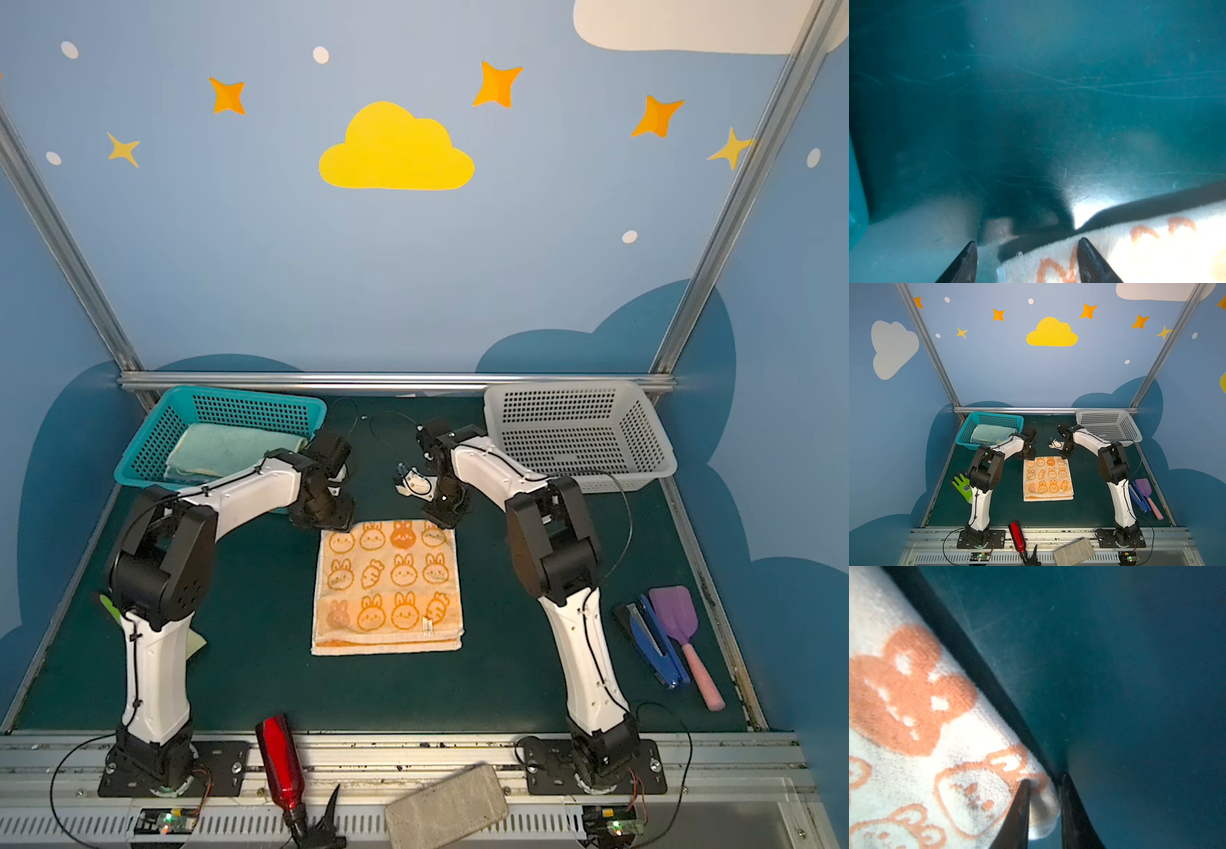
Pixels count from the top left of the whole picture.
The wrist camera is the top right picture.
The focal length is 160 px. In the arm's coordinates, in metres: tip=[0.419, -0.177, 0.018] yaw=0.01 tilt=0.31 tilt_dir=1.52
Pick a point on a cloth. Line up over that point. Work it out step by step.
Cloth: pixel (1170, 244)
Where the gripper would land: (1026, 235)
Offset right in the picture ≈ 0.094 m
Offset up in the picture ≈ -0.008 m
Picture right, in the arm's axes = (cos(yaw), sin(yaw)) = (cos(0.01), sin(0.01)) = (1.000, 0.010)
Picture up, in the arm's axes = (-sin(yaw), cos(yaw)) = (-0.010, 1.000)
Move = offset right × picture right + offset up × picture up = 0.094 × (1.000, 0.010) + (-0.008) × (-0.010, 1.000) = (0.094, -0.007) m
Goal = tip + move = (0.419, -0.177) + (0.094, -0.007) = (0.513, -0.184) m
Distance to move = √(0.094² + (-0.007)²) = 0.094 m
Already lined up (within 0.02 m)? 0.094 ≥ 0.02, so no
